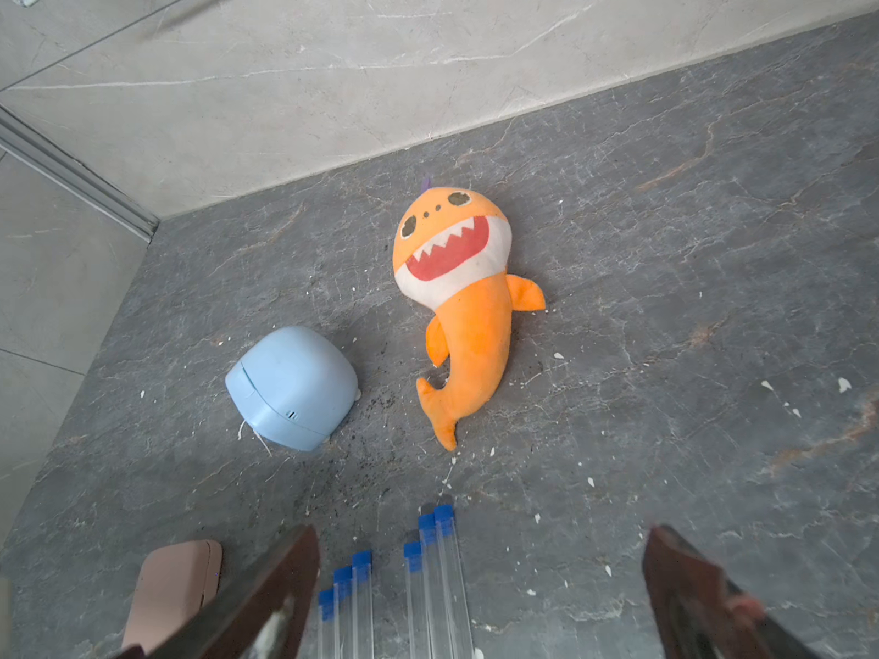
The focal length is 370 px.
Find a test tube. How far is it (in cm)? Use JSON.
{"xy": [444, 513], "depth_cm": 30.9}
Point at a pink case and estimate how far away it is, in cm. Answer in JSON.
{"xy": [176, 586], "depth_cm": 33.5}
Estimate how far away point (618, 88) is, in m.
0.468
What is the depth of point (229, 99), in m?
0.531
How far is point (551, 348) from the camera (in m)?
0.352
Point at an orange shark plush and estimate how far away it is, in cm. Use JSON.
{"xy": [455, 232], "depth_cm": 32.7}
